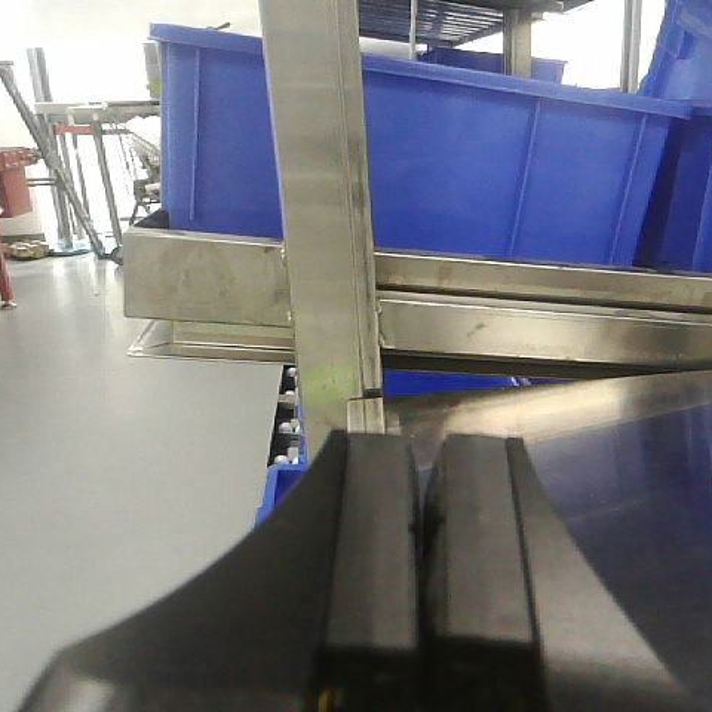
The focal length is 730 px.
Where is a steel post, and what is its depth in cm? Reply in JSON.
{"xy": [316, 206], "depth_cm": 48.2}
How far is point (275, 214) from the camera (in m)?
0.605
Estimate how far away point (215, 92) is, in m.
0.565
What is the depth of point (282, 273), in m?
0.528
